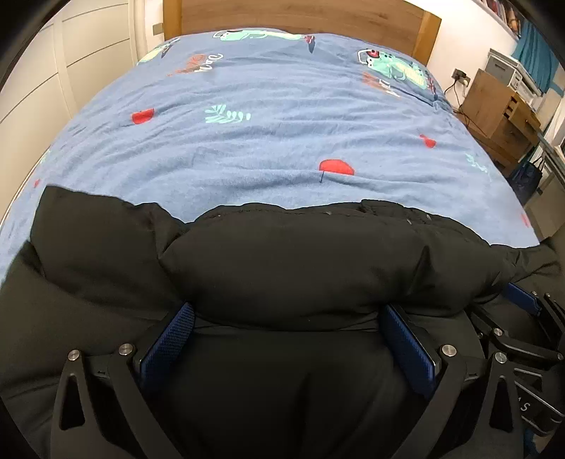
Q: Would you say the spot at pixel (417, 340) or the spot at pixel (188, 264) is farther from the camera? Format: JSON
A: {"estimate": "spot at pixel (188, 264)"}
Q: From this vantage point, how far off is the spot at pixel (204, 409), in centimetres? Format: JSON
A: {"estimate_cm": 6.6}
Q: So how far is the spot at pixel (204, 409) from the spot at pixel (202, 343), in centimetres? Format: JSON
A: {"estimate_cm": 3.4}
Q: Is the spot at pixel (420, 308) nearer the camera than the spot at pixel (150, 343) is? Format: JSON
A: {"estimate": false}
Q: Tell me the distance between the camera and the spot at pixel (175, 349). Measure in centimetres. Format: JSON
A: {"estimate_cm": 7.8}
